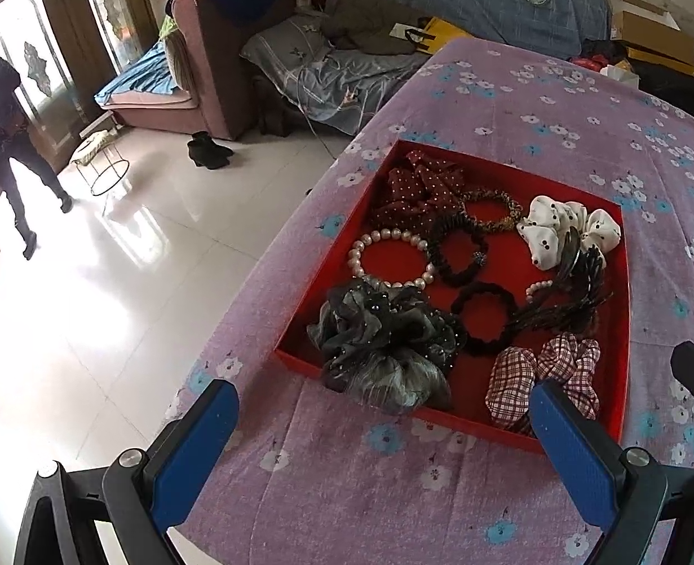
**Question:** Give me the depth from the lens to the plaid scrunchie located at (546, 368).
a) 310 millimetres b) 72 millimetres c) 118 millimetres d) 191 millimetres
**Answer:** d) 191 millimetres

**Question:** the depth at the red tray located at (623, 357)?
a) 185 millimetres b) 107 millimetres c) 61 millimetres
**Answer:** a) 185 millimetres

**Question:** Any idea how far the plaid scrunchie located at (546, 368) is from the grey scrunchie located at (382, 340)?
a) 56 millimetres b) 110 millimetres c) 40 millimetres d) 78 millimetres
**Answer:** b) 110 millimetres

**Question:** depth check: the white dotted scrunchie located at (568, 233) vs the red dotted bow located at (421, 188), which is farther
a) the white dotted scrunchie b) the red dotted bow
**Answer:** b) the red dotted bow

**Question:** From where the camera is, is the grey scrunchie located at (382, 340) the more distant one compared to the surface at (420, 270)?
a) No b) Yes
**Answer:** a) No

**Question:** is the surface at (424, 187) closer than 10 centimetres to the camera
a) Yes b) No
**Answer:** b) No

